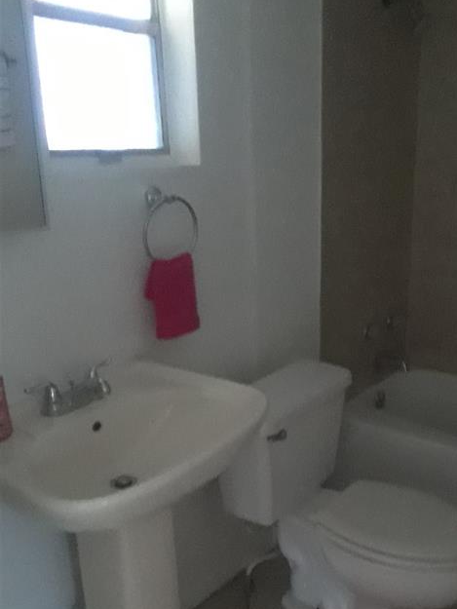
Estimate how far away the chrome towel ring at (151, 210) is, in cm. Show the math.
Edge pixels: (151, 186), (150, 261)
Real size ≈ 18.4 cm
Size in pixels = √((151 − 150)² + (261 − 186)²) = 75 px
Focal length ≈ 650 px
Depth = focal length × real size / size in pixels = 650 × 18.4 / 75 = 159.5 cm
